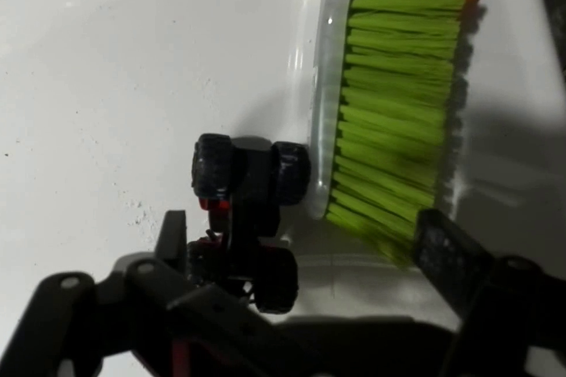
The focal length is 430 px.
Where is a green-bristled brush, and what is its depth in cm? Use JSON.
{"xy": [389, 30], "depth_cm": 19.6}
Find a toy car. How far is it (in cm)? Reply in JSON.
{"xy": [249, 181], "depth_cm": 19.4}
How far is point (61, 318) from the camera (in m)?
0.094
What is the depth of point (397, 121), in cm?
19.7
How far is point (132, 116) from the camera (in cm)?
22.4
